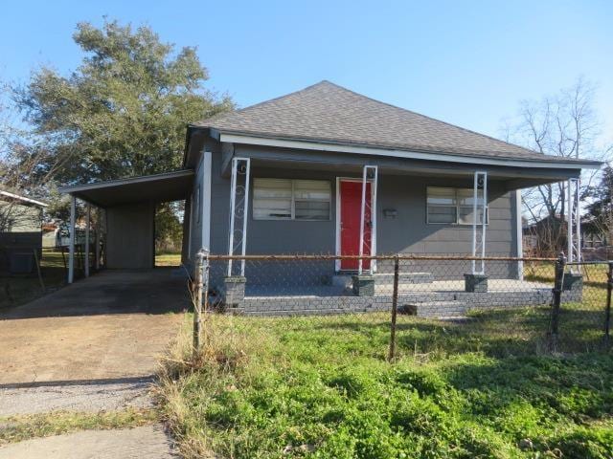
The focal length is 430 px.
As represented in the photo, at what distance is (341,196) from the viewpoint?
32.6ft

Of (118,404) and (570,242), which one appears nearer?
(118,404)

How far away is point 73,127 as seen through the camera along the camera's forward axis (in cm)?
1852

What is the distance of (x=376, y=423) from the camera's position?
118 inches

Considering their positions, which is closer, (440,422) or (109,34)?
(440,422)

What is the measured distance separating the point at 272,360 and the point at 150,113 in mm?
17790

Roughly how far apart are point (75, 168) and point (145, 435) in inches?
746

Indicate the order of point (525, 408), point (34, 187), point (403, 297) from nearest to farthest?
point (525, 408) → point (403, 297) → point (34, 187)

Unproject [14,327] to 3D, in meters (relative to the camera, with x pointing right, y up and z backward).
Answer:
(-4.43, -1.49, -6.54)

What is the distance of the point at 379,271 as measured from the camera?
32.7 feet

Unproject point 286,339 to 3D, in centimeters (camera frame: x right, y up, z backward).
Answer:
(-25, -138, -539)

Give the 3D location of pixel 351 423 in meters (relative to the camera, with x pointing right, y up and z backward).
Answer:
(0.31, -1.34, -2.98)

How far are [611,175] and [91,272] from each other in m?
30.0

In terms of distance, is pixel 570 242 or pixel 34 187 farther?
pixel 34 187

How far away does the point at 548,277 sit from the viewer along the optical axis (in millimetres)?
12820

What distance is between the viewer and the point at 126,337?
19.5ft

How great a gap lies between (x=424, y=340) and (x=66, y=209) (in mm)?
20931

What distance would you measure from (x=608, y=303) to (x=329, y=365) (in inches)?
148

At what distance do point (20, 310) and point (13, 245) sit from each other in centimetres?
868

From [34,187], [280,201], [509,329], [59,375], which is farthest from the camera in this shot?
[34,187]

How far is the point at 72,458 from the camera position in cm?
275

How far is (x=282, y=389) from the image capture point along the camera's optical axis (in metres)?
3.58

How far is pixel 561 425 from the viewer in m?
3.20
